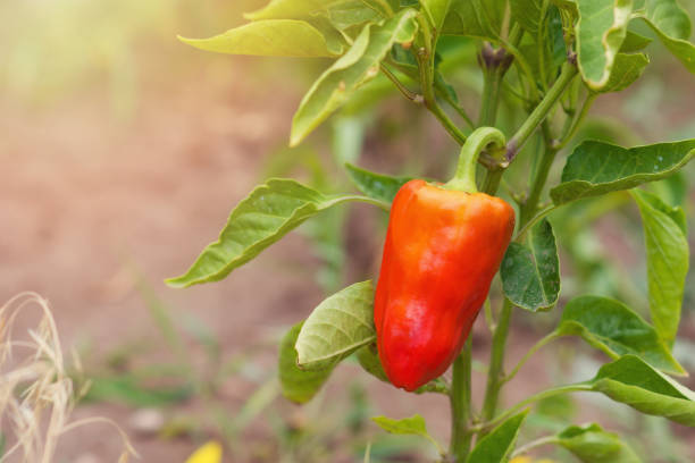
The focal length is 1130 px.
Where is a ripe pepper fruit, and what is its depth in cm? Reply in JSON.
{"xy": [437, 270], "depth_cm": 49.6}
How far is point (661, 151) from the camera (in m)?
0.51
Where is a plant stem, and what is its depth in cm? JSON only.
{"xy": [496, 363], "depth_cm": 59.3}
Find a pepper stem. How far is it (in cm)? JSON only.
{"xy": [472, 157], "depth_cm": 49.8}
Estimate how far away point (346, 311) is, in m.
0.53
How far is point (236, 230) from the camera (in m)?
0.52
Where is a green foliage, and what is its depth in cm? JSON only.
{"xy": [256, 227], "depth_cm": 52.3}
